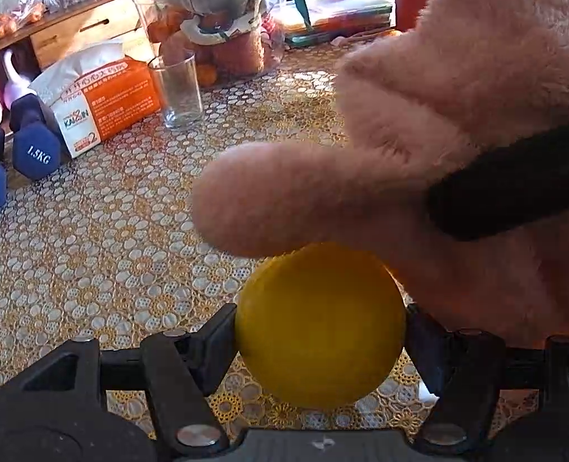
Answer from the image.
Depth estimate for the spot at (408, 249), please.
A) 52 millimetres B) 109 millimetres
B)
Give me the depth of the spot at (251, 52).
A) 510 millimetres B) 270 millimetres C) 143 millimetres D) 962 millimetres
A)
From where the camera is, is the spot at (250, 82) the more distant one compared to the spot at (188, 233)?
A) No B) Yes
B)
Range to the spot at (299, 171)?
A) 69 millimetres B) 160 millimetres C) 105 millimetres
C)
Say the depth of the spot at (563, 8).
A) 625 millimetres B) 77 millimetres C) 311 millimetres D) 155 millimetres
B)
Depth to the spot at (375, 201), please.
A) 103 millimetres B) 65 millimetres
A)
